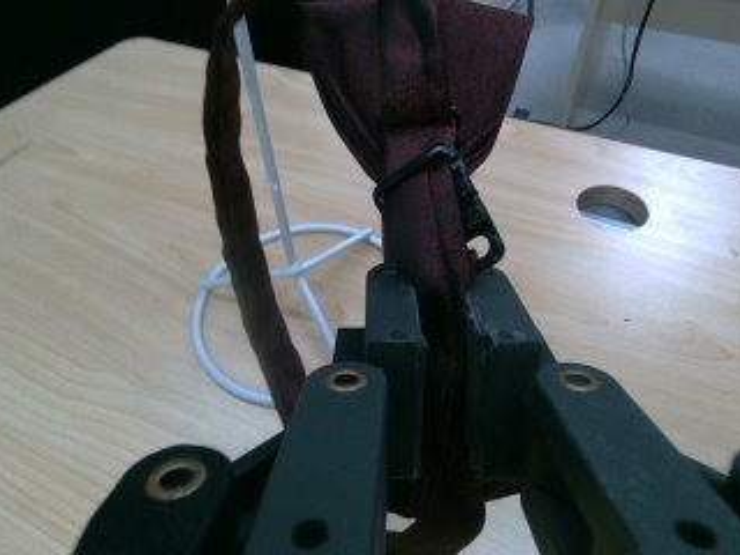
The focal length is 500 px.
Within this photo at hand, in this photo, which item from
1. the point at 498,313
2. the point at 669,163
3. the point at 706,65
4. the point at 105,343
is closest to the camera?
the point at 498,313

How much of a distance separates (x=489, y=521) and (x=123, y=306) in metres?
0.25

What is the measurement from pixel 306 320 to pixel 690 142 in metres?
1.54

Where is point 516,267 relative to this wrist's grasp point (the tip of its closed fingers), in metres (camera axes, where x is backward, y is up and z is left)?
(-0.208, 0.013, -0.081)

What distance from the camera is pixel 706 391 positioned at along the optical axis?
10.07 inches

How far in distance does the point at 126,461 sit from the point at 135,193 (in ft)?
0.72

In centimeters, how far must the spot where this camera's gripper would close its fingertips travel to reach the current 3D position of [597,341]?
20.7

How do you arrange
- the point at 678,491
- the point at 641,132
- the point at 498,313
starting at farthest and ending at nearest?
the point at 641,132
the point at 498,313
the point at 678,491

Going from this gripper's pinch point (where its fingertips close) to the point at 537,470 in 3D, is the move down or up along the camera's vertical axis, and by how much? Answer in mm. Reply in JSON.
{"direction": "down", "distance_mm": 22}

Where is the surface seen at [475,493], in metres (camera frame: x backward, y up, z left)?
(-0.091, -0.040, -0.019)

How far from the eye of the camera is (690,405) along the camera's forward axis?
252 mm

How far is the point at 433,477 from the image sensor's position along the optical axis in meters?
0.09

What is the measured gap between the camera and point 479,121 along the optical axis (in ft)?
0.34

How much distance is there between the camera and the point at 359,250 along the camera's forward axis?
338 mm

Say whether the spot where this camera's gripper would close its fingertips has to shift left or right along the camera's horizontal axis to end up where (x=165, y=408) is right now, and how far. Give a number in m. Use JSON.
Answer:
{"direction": "left", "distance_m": 0.123}

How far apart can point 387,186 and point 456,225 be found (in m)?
0.01

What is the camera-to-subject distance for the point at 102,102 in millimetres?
493

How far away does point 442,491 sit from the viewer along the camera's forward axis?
0.298 ft

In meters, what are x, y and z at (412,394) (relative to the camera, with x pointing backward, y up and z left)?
(-0.077, -0.018, -0.007)

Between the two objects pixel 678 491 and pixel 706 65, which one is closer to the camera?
pixel 678 491

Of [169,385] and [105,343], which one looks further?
[105,343]

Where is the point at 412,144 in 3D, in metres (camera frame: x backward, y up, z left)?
(-0.094, 0.025, -0.008)

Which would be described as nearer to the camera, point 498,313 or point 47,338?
point 498,313

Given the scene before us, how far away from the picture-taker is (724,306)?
0.949ft

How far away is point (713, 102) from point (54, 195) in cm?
179.6

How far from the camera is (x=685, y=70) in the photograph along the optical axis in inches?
63.29
